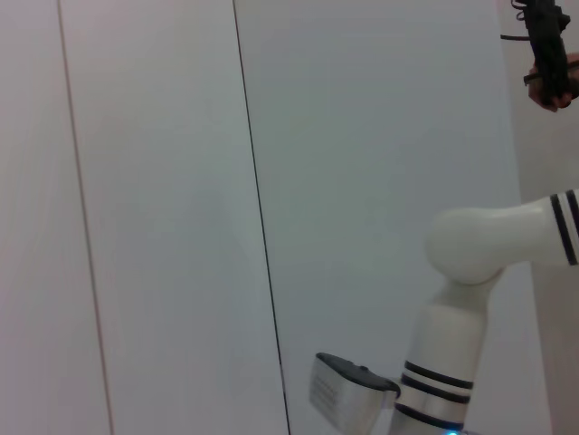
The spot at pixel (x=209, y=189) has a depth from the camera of 722 millimeters.
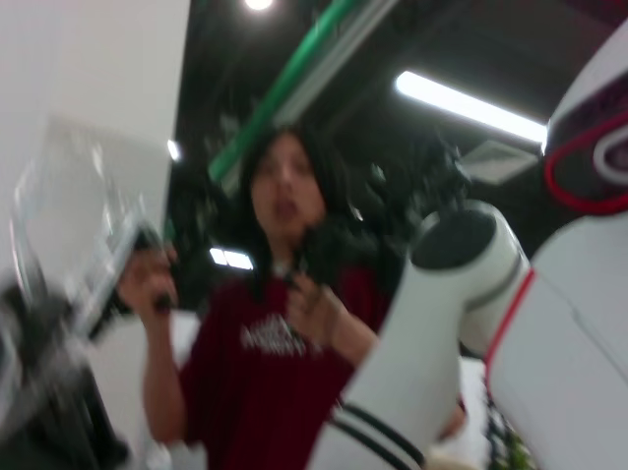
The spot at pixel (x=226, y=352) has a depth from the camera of 1037 millimeters.
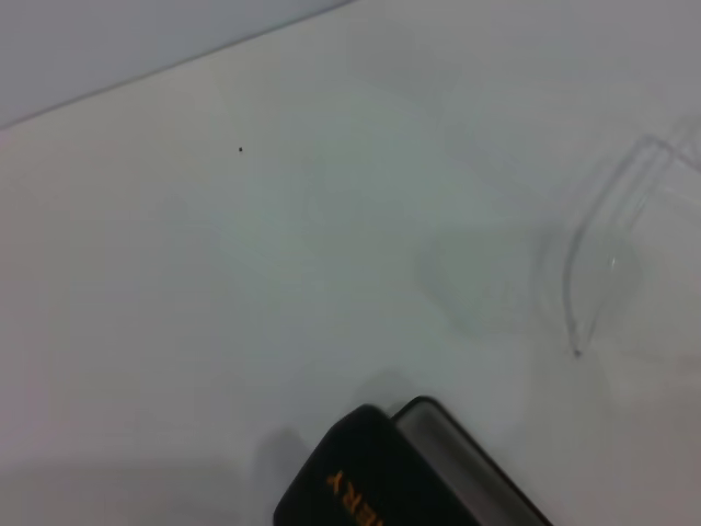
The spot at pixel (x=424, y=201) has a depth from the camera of 362 millimeters.
